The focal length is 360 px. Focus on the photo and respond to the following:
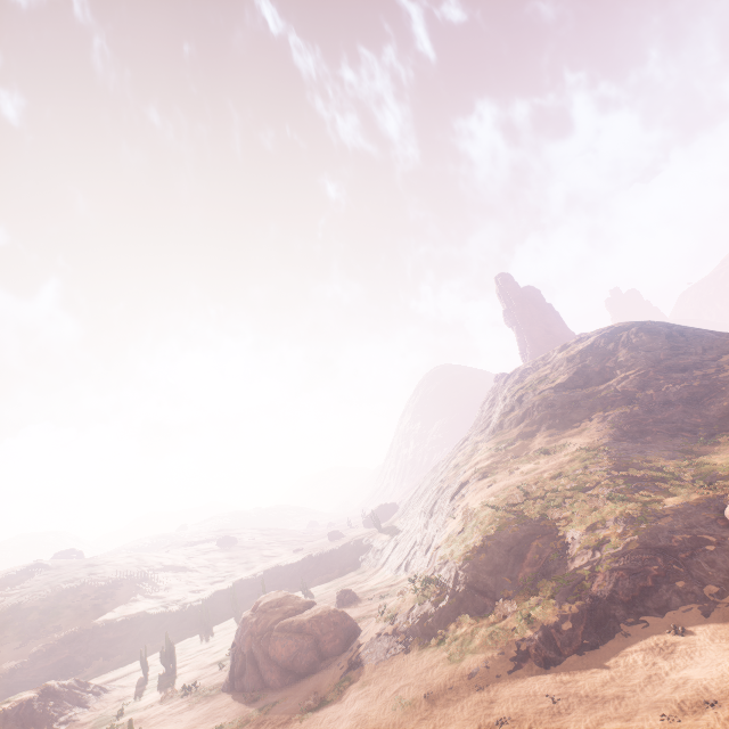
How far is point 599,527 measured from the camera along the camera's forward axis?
74.6 ft

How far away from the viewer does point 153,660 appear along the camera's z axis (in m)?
46.3

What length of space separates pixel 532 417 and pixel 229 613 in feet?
189

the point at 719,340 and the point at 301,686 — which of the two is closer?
the point at 301,686

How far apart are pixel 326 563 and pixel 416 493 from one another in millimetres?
21036

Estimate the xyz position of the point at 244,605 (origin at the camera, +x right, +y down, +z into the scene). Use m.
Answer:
(-20.64, 41.37, 62.59)

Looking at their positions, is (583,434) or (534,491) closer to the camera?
(534,491)

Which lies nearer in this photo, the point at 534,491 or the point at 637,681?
the point at 637,681

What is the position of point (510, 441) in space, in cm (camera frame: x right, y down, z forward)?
(1862, 978, 4638)

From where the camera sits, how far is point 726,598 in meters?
16.5

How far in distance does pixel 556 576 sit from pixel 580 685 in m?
6.52

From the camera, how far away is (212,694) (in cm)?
2778

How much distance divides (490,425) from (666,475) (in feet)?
126

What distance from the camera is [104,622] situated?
188ft

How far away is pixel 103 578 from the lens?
69.9 metres

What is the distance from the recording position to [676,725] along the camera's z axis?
463 inches

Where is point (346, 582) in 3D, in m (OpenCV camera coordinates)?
(-2.66, 32.91, 55.00)

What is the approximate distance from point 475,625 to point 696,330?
53.4 m

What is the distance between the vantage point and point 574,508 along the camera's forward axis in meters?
25.8

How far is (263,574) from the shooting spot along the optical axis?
226 ft

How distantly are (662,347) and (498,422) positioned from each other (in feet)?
76.8

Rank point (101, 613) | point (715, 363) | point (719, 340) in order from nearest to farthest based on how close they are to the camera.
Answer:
1. point (715, 363)
2. point (719, 340)
3. point (101, 613)

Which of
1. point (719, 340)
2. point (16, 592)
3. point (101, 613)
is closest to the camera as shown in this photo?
point (719, 340)
